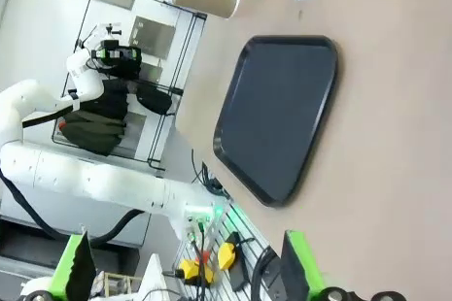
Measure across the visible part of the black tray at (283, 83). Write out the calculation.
Real size ≈ 26.4 cm
Edge pixels: (247, 187), (298, 36)
Size in pixels = √((298 − 247)² + (187 − 36)²) = 159 px
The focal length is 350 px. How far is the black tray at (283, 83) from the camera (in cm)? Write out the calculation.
Distance = focal length × real size / size in pixels = 350 × 26.4 / 159 = 58.1 cm
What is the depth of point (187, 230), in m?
1.025
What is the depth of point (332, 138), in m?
0.420
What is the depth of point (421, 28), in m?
0.302
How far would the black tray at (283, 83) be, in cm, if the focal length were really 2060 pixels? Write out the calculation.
Distance = focal length × real size / size in pixels = 2060 × 26.4 / 159 = 342.0 cm
